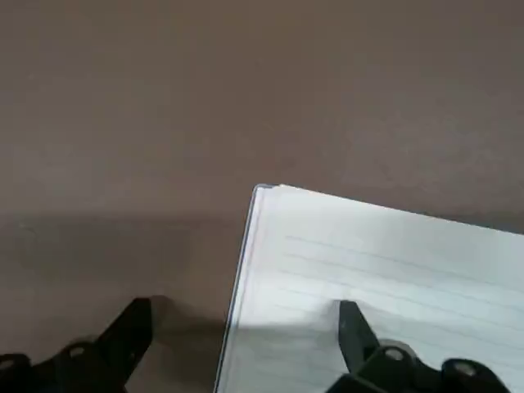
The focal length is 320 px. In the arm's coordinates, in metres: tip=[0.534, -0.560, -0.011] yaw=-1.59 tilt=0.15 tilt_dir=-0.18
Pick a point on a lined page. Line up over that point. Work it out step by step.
Lined page: pixel (393, 262)
Going straight down, the gripper lands at: (246, 304)
Gap right in the image ≈ 0.066 m
Gap up in the image ≈ 0.023 m
Image right, in the arm's axes = (cos(yaw), sin(yaw)) = (cos(-1.59), sin(-1.59)) = (-0.019, -1.000)
Image up, in the arm's axes = (-sin(yaw), cos(yaw)) = (1.000, -0.019)
Move = gap right × image right + gap up × image up = 0.066 × (-0.019, -1.000) + 0.023 × (1.000, -0.019) = (0.022, -0.066) m
New position = tip + move = (0.534, -0.560) + (0.022, -0.066) = (0.556, -0.626) m
Length of the move = √(0.022² + (-0.066)²) = 0.070 m
Lined up before moving (within 0.02 m)? 0.070 ≥ 0.02, so no
